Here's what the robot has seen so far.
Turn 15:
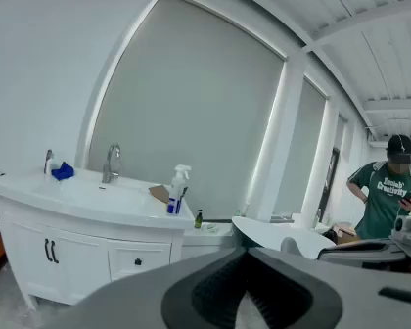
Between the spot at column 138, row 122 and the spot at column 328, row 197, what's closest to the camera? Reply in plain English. The spot at column 138, row 122, it seems.
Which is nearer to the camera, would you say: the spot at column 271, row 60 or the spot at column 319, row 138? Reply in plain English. The spot at column 271, row 60 is closer.
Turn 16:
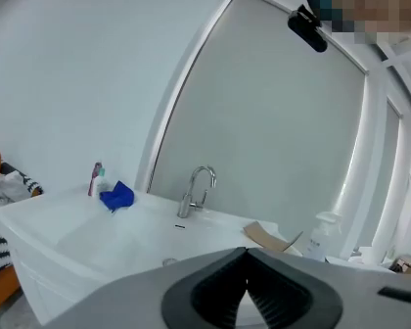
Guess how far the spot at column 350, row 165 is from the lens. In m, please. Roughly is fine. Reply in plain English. That's 1.0 metres.
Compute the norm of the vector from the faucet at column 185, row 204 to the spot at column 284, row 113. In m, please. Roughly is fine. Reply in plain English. Roughly 0.9 metres.
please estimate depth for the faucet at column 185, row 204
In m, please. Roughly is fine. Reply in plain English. Close to 0.7 metres.
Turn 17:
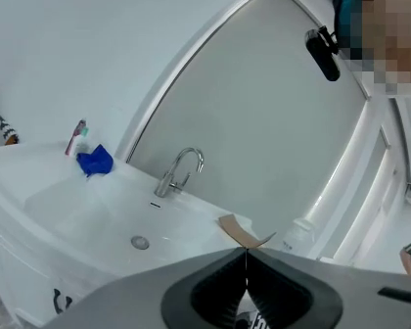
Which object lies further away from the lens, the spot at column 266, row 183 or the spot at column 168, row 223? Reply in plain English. That would be the spot at column 266, row 183.
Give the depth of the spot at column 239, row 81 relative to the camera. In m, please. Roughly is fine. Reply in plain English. It's 0.9 metres away.
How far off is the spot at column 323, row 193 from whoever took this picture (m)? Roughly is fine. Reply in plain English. Approximately 1.1 metres.
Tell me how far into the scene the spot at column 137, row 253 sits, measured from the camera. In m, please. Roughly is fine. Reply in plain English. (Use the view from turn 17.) Looks like 0.4 metres.
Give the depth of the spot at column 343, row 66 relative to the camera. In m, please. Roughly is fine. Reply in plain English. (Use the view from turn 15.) Close to 1.4 metres.
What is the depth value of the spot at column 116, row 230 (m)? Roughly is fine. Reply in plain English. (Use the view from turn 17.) I'd estimate 0.4 metres.
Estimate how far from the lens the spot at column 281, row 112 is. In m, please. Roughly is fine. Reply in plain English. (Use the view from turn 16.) It's 0.9 metres away.
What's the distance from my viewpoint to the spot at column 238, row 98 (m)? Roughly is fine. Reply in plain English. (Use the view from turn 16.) Roughly 0.9 metres from the viewpoint.
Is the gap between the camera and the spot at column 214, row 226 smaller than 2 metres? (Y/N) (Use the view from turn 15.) Y.
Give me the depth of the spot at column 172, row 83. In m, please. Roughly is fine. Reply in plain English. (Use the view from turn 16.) About 0.8 metres from the camera.
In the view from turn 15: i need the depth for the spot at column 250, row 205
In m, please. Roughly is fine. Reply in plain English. Maybe 1.5 metres.
